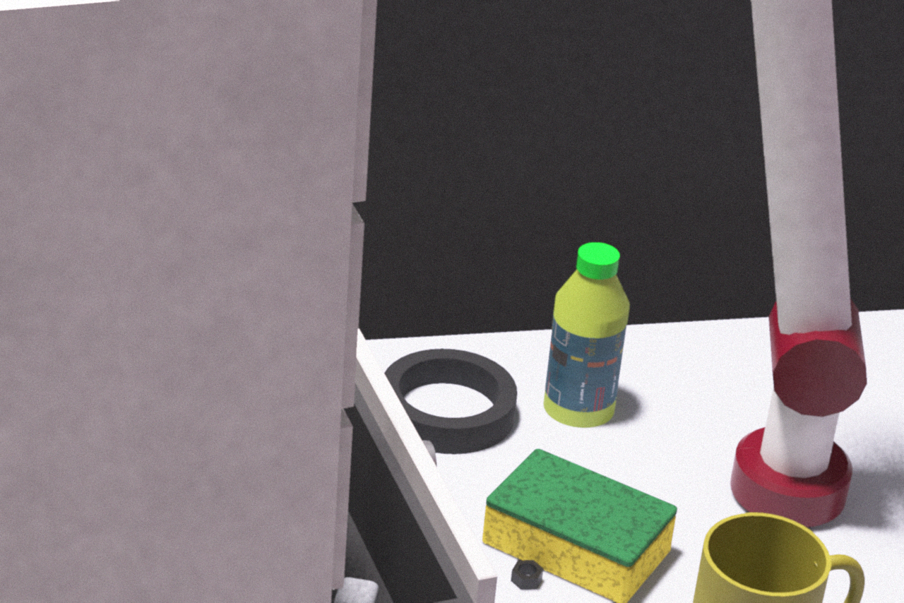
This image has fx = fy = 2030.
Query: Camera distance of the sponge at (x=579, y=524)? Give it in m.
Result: 1.38 meters
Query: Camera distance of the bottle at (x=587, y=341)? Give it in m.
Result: 1.50 meters
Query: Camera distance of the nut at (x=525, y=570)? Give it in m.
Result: 1.39 meters
